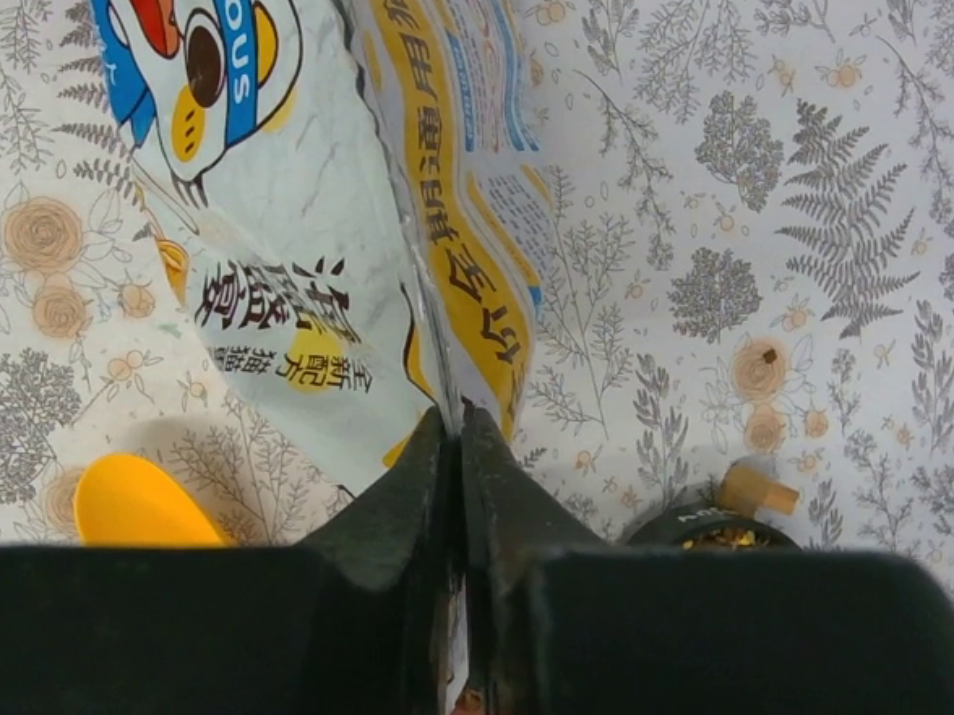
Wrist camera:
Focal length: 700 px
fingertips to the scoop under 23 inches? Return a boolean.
True
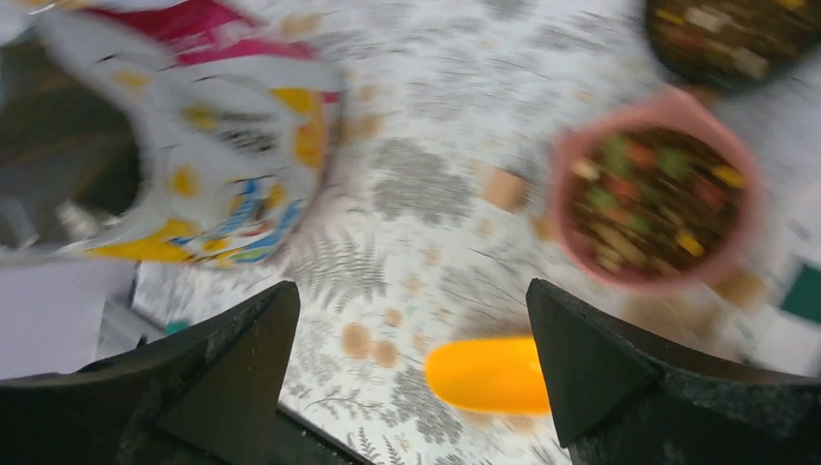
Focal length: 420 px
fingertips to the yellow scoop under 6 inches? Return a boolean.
False
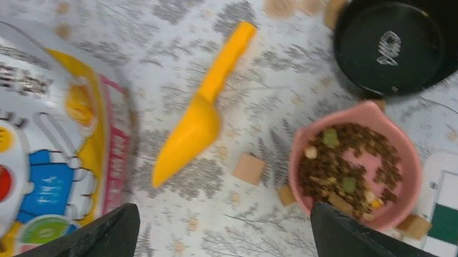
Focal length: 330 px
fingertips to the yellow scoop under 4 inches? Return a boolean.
False
